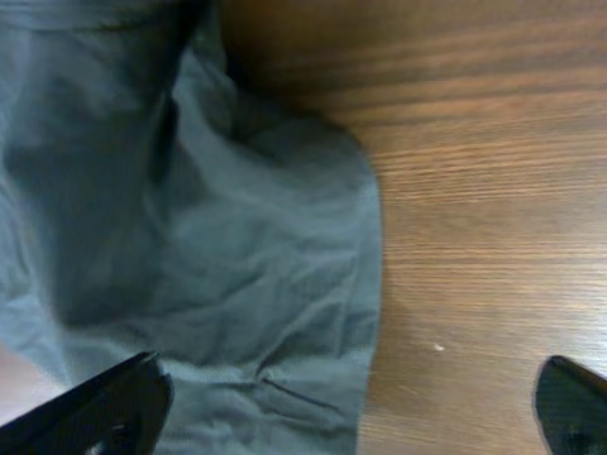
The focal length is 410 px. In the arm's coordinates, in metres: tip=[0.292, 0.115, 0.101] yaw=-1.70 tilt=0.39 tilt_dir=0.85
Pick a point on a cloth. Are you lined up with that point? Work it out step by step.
Cloth: at (166, 212)
Where the gripper would land: (428, 250)
Gap right in the image ~ -0.119 m
Gap up in the image ~ 0.018 m
Image right, in the arm's axes = (cos(yaw), sin(yaw)) = (cos(-1.70), sin(-1.70)) = (-0.129, -0.992)
Image up, in the arm's axes = (-sin(yaw), cos(yaw)) = (0.992, -0.129)
Move = gap right * image right + gap up * image up = -0.119 * (-0.129, -0.992) + 0.018 * (0.992, -0.129) = (0.033, 0.116) m
New position = tip + move = (0.292, 0.115) + (0.033, 0.116) = (0.325, 0.231) m
Length of the move = sqrt(0.033**2 + 0.116**2) = 0.121 m
Lined up (within 0.02 m)? 0.121 >= 0.02, so no
